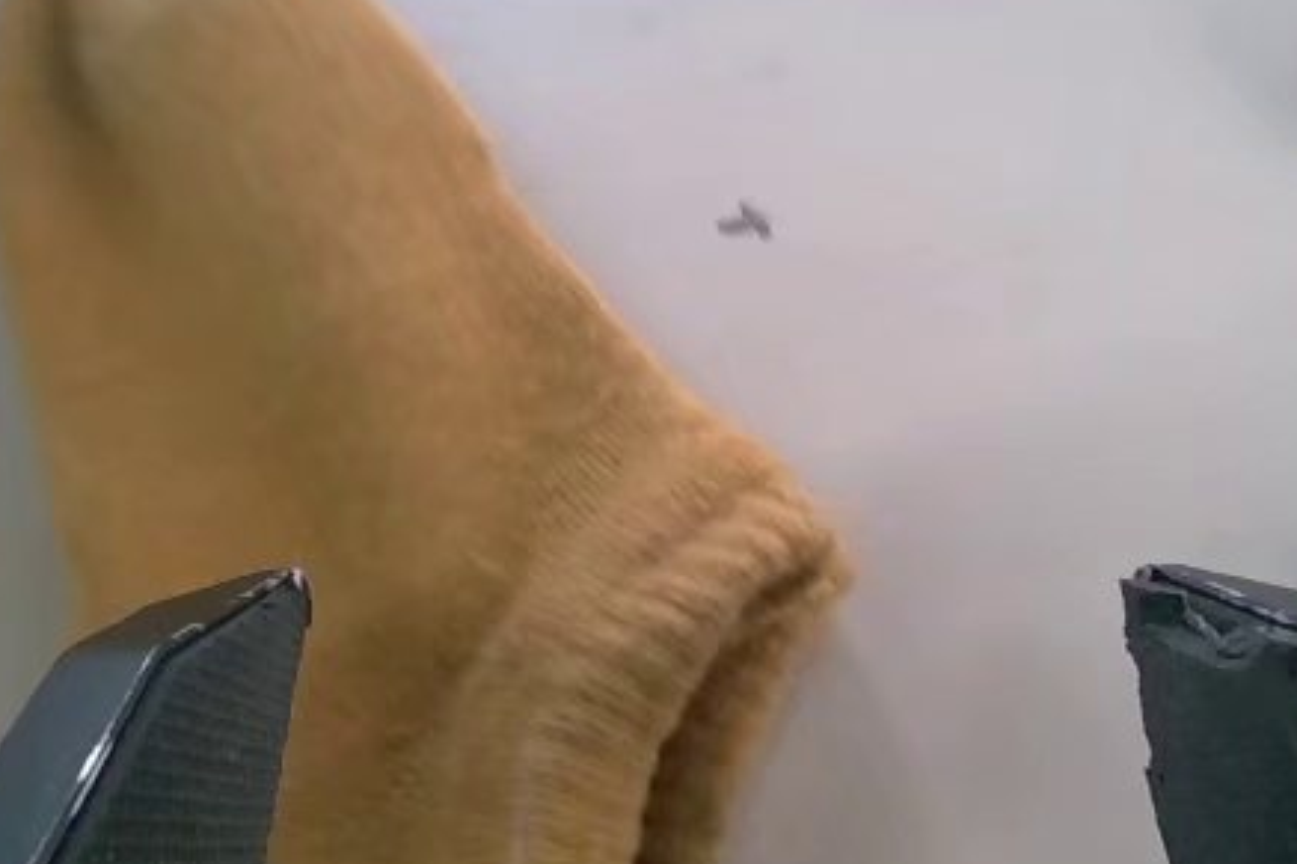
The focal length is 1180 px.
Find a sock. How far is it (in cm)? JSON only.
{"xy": [316, 348], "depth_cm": 13.8}
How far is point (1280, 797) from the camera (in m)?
0.07
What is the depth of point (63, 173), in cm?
15.5
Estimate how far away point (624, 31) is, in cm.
21.6
